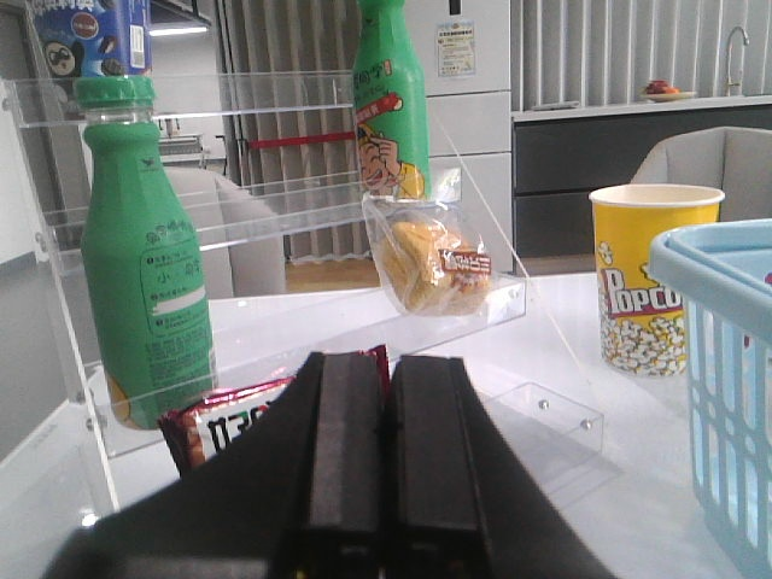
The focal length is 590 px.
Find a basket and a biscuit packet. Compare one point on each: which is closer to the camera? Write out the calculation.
Basket: at (717, 264), depth ≈ 31.2 cm
Biscuit packet: at (432, 262), depth ≈ 45.7 cm
Compare the depths: 31.2 < 45.7
Answer: basket
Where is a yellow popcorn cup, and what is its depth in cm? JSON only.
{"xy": [642, 314], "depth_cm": 57.7}
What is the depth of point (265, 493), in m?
0.074
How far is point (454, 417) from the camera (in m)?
0.094
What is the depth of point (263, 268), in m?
1.692
